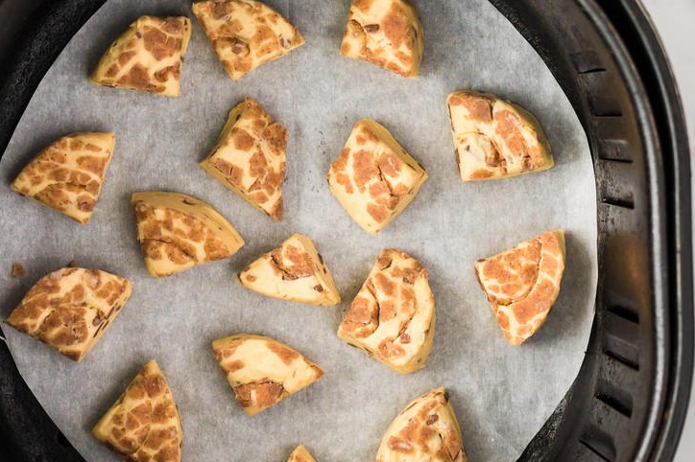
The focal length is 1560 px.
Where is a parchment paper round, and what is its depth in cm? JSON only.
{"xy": [310, 209], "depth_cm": 54.1}
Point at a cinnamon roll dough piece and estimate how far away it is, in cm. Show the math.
Location: (394, 313)
Edges: (390, 365), (396, 248)
Size in the image = sqrt((396 - 390)**2 + (365 - 248)**2) = 117 px
Real size ~ 4.0 cm
Distance = focal length * real size / size in the image = 1560 * 4.0 / 117 = 53.3 cm
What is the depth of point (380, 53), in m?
0.53
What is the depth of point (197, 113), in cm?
54.1
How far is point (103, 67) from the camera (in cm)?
53.0
